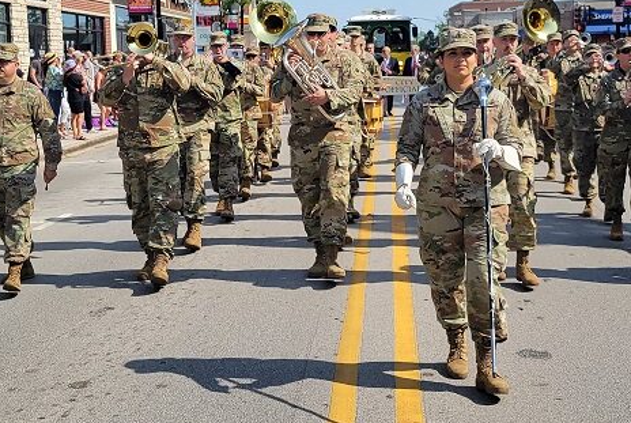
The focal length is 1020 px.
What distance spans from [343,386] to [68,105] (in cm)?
2100

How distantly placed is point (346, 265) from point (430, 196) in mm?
3139

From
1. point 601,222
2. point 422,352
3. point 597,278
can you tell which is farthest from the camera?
point 601,222

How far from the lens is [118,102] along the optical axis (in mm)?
8355

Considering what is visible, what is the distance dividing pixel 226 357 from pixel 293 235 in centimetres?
426

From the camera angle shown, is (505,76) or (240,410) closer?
(240,410)

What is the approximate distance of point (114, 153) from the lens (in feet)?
66.1

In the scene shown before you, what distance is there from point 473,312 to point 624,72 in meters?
5.11

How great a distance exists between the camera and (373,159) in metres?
16.7

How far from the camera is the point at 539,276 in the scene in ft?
26.6

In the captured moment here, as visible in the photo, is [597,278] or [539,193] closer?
[597,278]

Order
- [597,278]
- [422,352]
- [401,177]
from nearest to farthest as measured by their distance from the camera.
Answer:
[401,177]
[422,352]
[597,278]

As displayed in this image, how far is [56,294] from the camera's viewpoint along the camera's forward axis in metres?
7.93

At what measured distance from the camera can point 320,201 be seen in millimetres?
8321

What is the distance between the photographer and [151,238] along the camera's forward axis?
811cm

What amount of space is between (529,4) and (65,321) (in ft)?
21.7

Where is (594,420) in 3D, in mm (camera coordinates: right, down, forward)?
(1334, 995, 4941)

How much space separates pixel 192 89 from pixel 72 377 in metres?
3.49

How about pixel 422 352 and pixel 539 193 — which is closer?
pixel 422 352

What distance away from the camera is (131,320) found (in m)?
7.04

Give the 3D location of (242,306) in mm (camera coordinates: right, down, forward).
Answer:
(-519, 673, 7318)

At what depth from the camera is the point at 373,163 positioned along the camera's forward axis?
53.0 ft

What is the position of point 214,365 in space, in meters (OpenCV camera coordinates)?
(-0.58, 0.88, 5.92)
